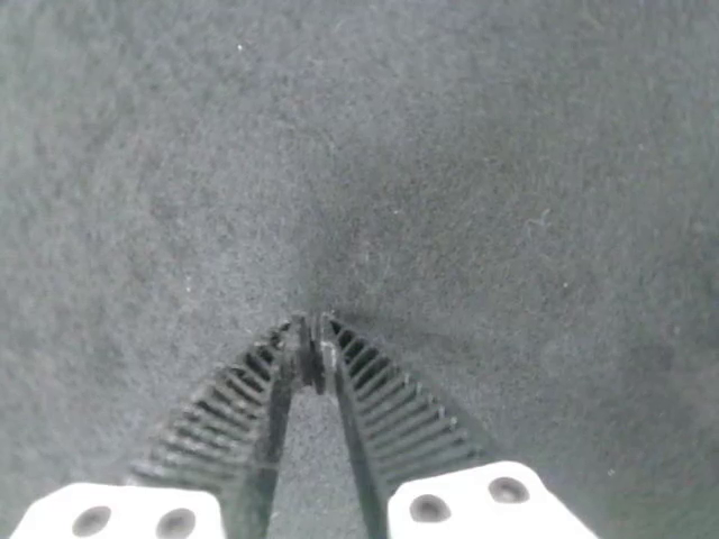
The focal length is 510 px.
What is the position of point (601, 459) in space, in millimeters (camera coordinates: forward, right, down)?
(140, 68, 54)

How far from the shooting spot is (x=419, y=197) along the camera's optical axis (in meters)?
0.12

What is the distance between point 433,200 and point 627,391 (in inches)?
2.90

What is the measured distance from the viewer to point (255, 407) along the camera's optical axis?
0.10 metres

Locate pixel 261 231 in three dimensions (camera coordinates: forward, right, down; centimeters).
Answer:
(12.5, -2.3, -0.7)

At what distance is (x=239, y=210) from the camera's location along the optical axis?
4.89 inches

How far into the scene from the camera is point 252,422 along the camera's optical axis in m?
0.09

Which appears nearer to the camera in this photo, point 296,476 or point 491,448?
point 491,448

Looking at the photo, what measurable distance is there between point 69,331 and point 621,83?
14.8 cm

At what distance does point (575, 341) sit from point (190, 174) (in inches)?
4.16

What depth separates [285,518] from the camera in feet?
0.46

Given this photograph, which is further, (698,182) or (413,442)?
(698,182)

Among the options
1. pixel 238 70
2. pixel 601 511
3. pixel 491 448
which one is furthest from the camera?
pixel 601 511

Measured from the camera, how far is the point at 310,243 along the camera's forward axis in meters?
0.13

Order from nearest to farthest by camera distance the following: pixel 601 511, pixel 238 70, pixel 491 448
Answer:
pixel 491 448 → pixel 238 70 → pixel 601 511

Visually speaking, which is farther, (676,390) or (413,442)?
(676,390)

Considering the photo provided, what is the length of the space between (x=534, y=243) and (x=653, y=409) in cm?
5.8

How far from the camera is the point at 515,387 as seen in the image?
13.5cm

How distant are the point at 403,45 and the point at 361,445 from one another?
0.09 metres

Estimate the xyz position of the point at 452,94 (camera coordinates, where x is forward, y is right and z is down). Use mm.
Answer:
(119, 23, -39)

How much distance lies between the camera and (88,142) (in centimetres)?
11.9

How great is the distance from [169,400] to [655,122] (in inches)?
5.48

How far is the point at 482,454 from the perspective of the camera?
0.09m
